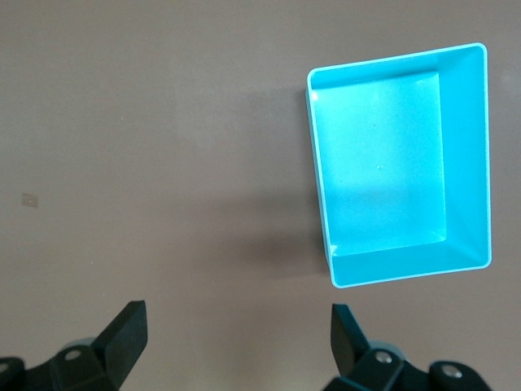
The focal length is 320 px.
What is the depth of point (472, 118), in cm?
45.2
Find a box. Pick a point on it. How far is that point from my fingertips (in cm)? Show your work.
Where the fingertips would meet: pixel (241, 311), depth ≈ 16.4 cm
Box: pixel (463, 163), depth ≈ 48.7 cm
Ahead = object depth − fingertip depth = 48.7 − 16.4 = 32.3 cm
Right of the fingertips ≈ 32.4 cm
Down from the fingertips ≈ -11.2 cm
Straight-line distance = √(ahead² + right² + down²) = √(32.3² + 32.4² + (-11.2)²) = 47.1 cm
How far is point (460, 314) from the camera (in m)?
0.589
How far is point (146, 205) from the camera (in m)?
0.563
